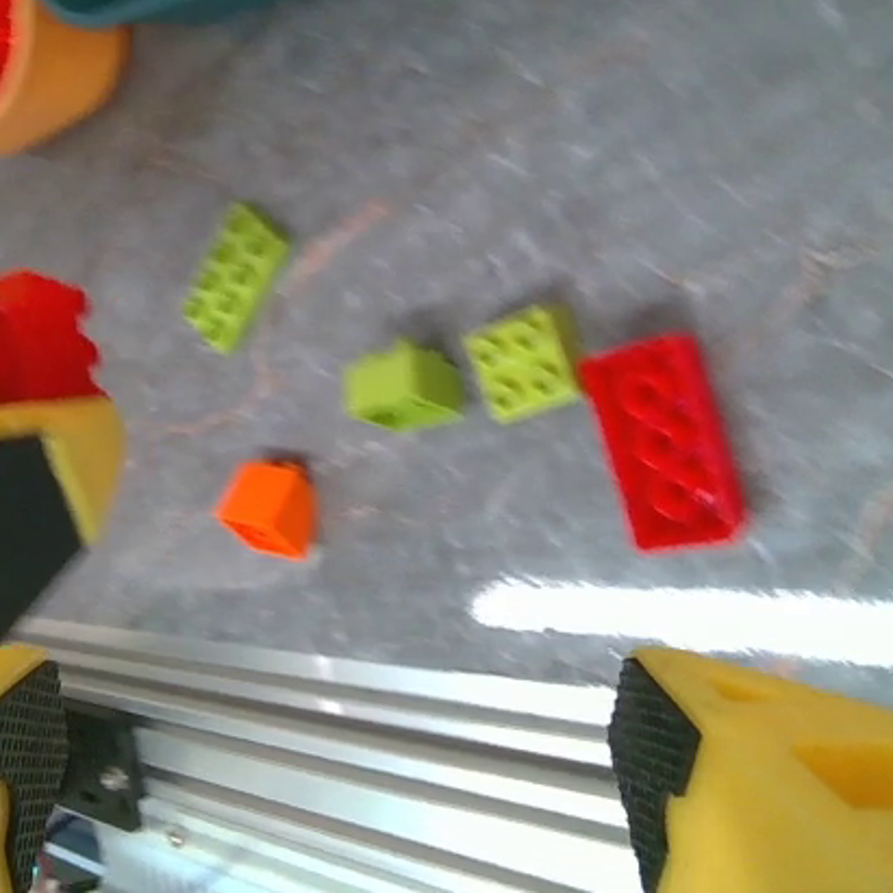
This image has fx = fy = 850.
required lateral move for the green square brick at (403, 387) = right
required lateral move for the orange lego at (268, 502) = left
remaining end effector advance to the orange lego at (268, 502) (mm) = 233
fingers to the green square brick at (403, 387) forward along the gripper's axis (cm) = 20.2
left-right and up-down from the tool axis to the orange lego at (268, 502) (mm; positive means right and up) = [-28, -140]
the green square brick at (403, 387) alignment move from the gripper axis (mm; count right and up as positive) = [25, -68]
